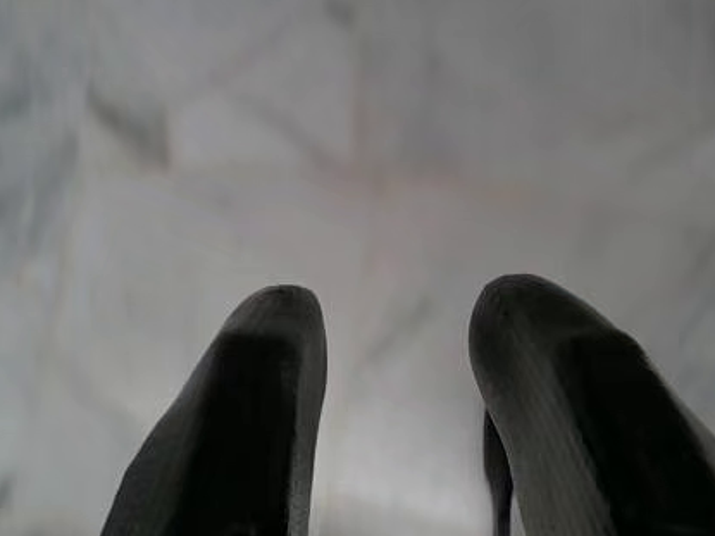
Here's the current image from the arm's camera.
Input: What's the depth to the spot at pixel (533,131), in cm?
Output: It's 64.8 cm away.
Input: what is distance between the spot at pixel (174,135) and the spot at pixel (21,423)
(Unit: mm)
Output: Approximately 338 mm.
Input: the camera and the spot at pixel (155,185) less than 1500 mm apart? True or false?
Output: true
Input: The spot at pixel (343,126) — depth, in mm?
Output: About 673 mm from the camera.
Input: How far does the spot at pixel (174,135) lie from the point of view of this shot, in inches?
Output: 28.0 in from the camera.
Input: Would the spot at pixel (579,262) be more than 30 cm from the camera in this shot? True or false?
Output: true
